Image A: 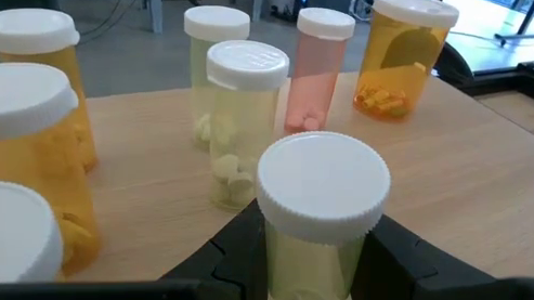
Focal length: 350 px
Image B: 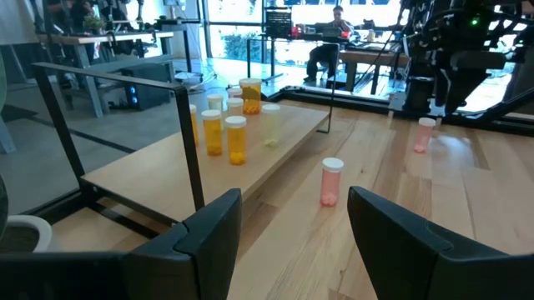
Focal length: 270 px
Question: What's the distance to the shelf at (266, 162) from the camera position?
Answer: 37.4 cm

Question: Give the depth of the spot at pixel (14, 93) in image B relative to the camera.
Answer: 360.0 cm

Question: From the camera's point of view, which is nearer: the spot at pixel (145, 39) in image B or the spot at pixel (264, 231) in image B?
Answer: the spot at pixel (264, 231) in image B

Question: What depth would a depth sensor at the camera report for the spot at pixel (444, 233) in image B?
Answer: 6.7 cm

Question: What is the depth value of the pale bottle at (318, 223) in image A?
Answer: 6.2 cm

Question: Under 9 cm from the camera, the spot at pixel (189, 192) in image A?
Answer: no

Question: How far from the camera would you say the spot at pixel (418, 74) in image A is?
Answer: 20.2 cm

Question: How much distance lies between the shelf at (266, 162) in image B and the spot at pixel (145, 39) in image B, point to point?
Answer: 370.5 cm

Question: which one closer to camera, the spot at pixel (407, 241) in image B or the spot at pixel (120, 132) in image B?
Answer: the spot at pixel (407, 241) in image B

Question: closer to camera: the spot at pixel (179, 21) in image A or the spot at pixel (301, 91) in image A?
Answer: the spot at pixel (301, 91) in image A

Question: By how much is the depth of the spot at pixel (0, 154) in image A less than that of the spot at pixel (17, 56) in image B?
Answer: 336.1 cm

